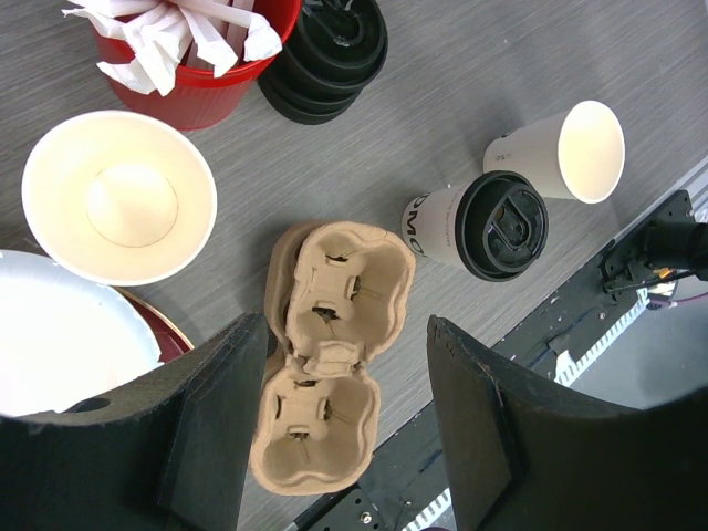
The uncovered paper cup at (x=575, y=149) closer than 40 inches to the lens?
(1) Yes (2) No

1

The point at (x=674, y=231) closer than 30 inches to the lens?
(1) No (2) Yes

2

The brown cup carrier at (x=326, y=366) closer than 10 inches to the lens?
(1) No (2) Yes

1

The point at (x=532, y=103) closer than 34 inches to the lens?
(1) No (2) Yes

2

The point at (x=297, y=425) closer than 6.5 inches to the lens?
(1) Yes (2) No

2

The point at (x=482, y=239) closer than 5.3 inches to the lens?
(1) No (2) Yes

1

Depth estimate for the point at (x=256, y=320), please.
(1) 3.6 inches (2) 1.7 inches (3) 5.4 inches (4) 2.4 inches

3

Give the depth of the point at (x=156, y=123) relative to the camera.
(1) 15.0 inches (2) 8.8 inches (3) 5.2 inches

2

